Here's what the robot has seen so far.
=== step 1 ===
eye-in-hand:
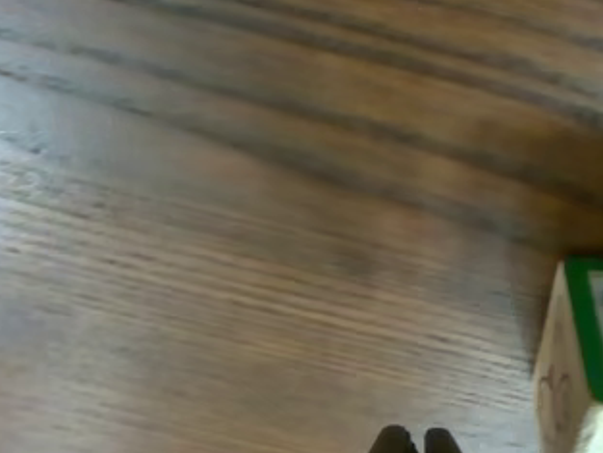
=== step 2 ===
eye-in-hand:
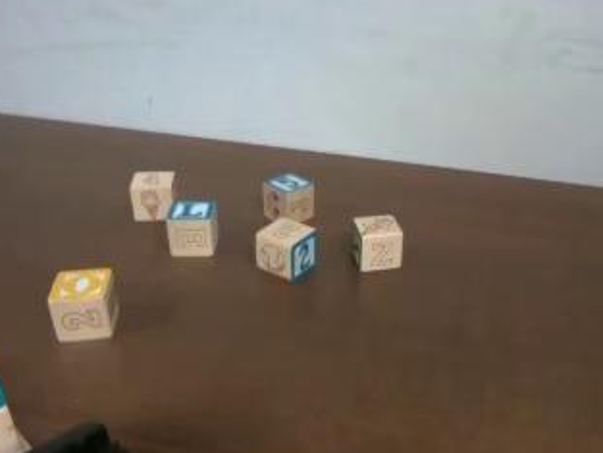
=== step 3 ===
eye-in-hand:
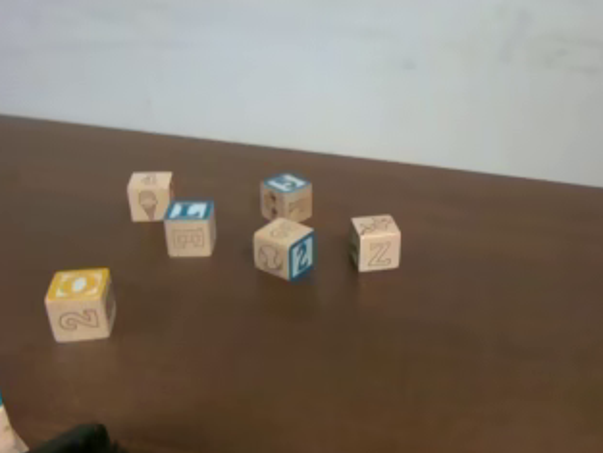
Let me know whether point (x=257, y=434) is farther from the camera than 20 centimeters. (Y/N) Y.
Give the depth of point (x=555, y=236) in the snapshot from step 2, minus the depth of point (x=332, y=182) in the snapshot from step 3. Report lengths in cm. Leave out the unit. -9
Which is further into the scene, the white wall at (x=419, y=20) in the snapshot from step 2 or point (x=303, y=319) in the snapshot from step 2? white wall at (x=419, y=20) in the snapshot from step 2
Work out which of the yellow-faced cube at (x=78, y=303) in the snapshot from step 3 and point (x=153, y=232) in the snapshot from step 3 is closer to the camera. yellow-faced cube at (x=78, y=303) in the snapshot from step 3
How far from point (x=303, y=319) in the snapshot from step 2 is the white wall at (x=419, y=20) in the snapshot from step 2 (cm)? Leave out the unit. 31
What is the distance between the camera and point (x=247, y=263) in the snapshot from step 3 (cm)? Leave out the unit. 47
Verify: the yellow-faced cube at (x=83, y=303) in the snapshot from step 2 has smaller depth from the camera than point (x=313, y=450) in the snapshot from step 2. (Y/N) N.
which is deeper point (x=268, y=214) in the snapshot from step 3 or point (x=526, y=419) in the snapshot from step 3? point (x=268, y=214) in the snapshot from step 3
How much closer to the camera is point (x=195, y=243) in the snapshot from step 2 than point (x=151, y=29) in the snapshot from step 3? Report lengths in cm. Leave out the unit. 17
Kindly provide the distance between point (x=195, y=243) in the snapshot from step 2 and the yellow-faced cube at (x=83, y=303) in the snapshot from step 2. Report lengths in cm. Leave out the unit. 11
